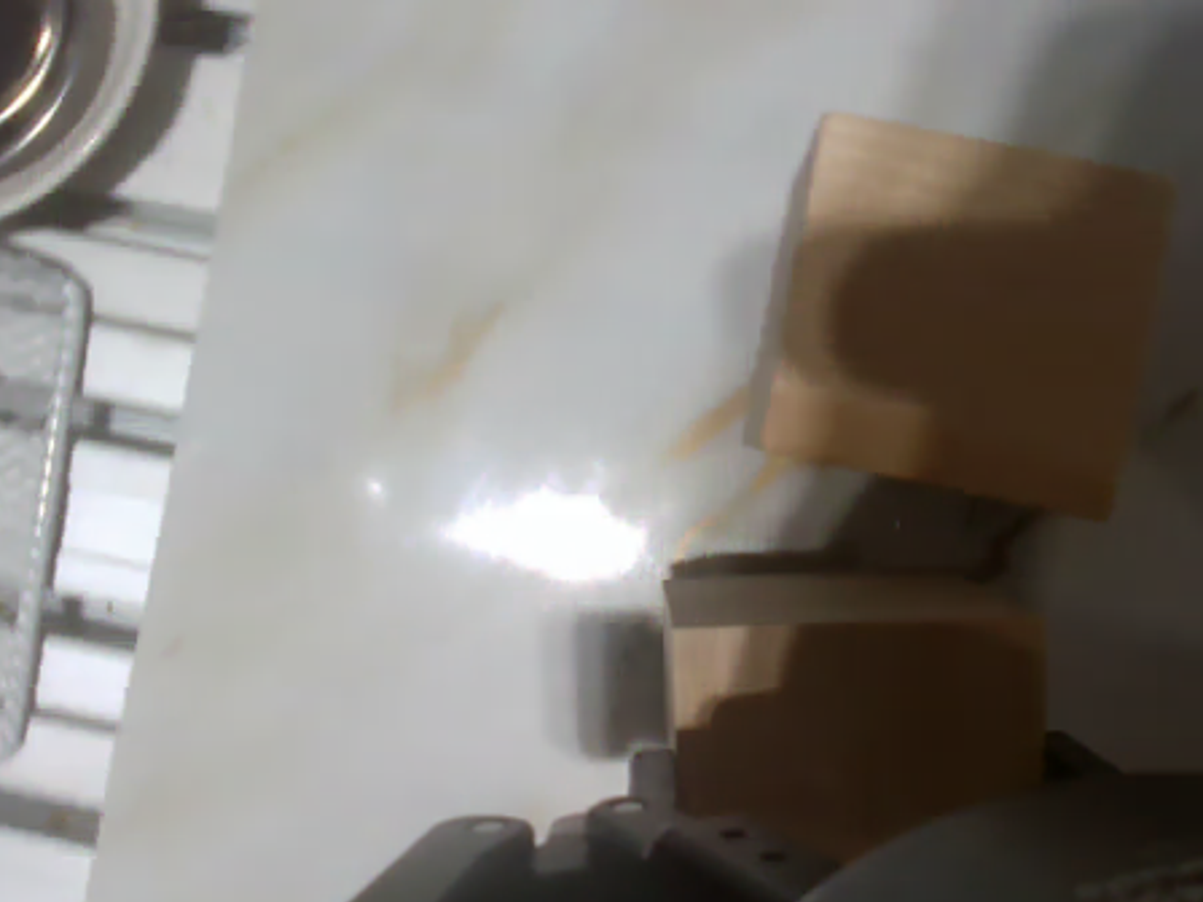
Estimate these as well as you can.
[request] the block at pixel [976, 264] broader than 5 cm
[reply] yes
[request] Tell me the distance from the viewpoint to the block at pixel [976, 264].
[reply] 20.5 cm
